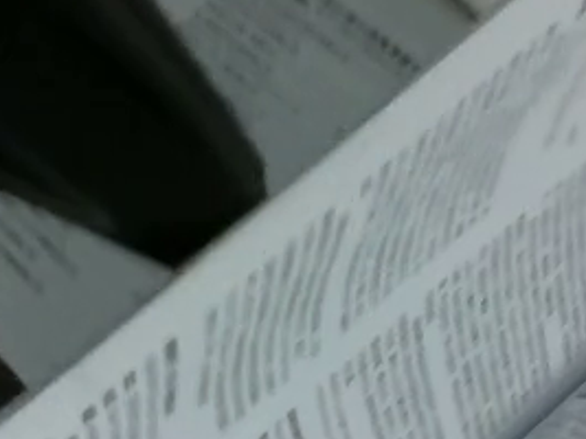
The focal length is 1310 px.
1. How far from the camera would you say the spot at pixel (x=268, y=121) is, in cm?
46.6 centimeters, roughly.
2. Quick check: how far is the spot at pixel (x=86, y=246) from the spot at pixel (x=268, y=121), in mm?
Roughly 79 millimeters.
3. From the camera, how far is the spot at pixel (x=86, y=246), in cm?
Depth: 44.0 centimeters.
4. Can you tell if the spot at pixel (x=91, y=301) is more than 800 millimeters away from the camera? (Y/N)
N
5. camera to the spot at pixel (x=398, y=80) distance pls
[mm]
480 millimeters or so.
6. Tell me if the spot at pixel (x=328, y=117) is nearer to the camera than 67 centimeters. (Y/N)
Y
